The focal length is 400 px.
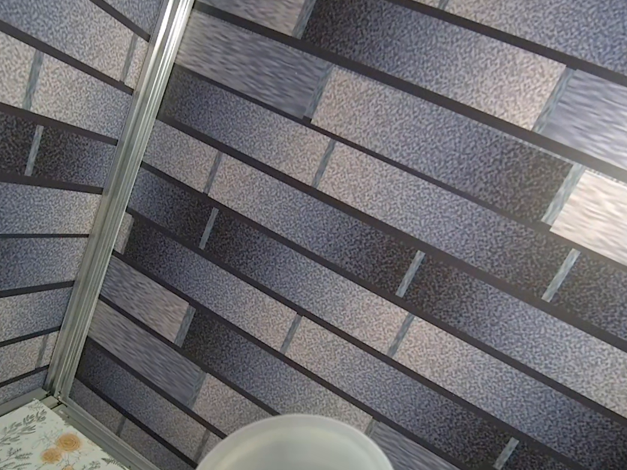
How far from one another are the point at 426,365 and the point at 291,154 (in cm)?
36.5

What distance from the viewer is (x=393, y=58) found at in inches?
24.36

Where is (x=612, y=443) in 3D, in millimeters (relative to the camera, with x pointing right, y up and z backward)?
(394, -266, -574)

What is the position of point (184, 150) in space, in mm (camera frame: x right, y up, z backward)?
(-225, 133, -691)

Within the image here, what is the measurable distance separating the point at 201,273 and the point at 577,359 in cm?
56.3

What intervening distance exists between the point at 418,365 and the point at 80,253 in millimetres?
611

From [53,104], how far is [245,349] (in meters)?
0.45

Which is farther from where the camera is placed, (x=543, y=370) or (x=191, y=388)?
(x=191, y=388)

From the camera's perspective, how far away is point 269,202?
0.66 meters

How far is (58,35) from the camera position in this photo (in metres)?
0.52

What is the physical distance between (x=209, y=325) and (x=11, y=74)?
43.9cm

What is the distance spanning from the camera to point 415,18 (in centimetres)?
61.3

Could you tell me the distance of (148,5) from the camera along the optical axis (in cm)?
64.9

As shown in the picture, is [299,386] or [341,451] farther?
[299,386]

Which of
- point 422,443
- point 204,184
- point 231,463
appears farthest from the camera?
point 204,184

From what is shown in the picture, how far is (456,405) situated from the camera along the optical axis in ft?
2.00

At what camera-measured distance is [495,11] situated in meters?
0.59

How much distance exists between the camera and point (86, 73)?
0.58 metres

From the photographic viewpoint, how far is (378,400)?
2.064ft

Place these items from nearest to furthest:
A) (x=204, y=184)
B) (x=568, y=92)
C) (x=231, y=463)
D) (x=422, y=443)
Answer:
(x=231, y=463), (x=568, y=92), (x=422, y=443), (x=204, y=184)

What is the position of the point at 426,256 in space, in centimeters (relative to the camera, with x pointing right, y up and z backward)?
(15.8, -3.4, -61.3)

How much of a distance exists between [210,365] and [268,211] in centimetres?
27.6

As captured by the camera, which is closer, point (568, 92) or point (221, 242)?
point (568, 92)
